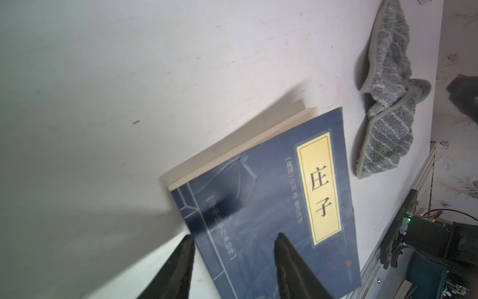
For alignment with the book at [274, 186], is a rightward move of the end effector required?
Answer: Yes
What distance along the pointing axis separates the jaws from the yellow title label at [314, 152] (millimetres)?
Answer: Estimated 47 mm.
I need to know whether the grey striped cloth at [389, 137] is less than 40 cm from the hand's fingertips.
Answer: Yes
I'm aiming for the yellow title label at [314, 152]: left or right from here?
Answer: right
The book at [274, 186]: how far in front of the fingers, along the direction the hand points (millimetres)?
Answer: The book at [274, 186]: 33 mm.
